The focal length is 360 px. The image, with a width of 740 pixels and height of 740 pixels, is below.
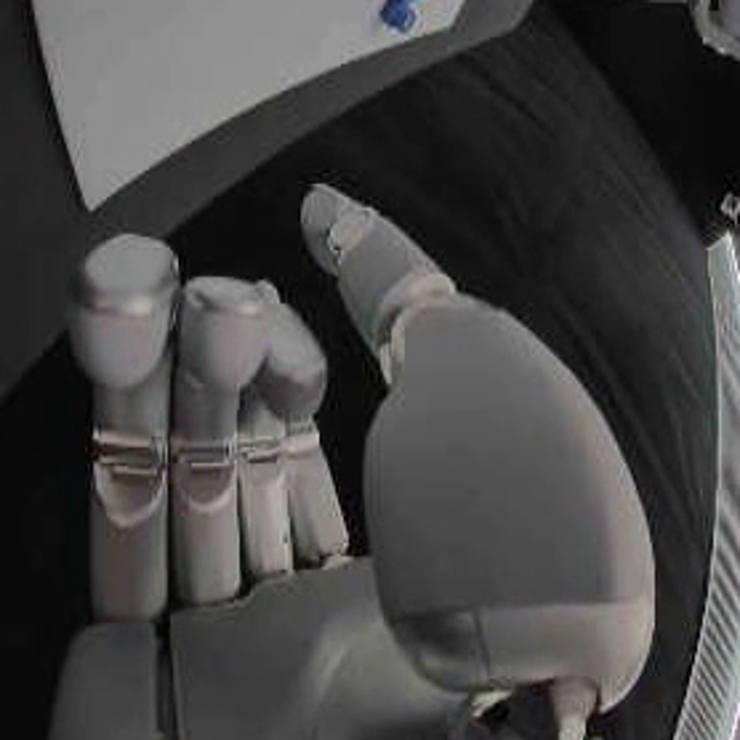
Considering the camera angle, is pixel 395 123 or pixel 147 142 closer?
pixel 147 142

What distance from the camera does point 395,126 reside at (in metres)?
0.921

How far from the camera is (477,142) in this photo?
1.049 meters

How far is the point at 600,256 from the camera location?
1.207m

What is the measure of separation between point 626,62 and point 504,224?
200.0 cm

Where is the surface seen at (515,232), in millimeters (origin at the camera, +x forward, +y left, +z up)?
(1020, -447, 333)

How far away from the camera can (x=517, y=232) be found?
1026mm

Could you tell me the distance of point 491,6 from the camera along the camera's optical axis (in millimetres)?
383

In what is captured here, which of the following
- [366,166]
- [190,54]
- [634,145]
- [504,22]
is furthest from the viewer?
[634,145]

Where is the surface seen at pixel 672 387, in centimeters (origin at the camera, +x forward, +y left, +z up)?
(128.4, -135.2, -7.1)

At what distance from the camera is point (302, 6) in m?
0.153

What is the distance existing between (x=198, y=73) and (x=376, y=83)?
0.240 meters

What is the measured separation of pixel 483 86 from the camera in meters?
1.145

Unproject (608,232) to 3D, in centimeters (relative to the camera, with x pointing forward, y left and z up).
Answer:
(127.9, -100.5, 45.1)

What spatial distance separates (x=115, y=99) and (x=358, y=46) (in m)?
0.186

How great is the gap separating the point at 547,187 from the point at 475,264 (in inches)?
20.54

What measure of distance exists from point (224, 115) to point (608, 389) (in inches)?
50.10

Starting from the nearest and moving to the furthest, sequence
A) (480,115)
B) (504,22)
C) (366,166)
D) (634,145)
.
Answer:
1. (504,22)
2. (366,166)
3. (480,115)
4. (634,145)

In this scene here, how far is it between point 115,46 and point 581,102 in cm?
212.8

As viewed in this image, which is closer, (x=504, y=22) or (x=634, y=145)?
(x=504, y=22)

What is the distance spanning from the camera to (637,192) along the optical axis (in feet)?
5.043

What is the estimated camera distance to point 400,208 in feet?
2.841

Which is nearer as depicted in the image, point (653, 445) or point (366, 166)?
point (366, 166)
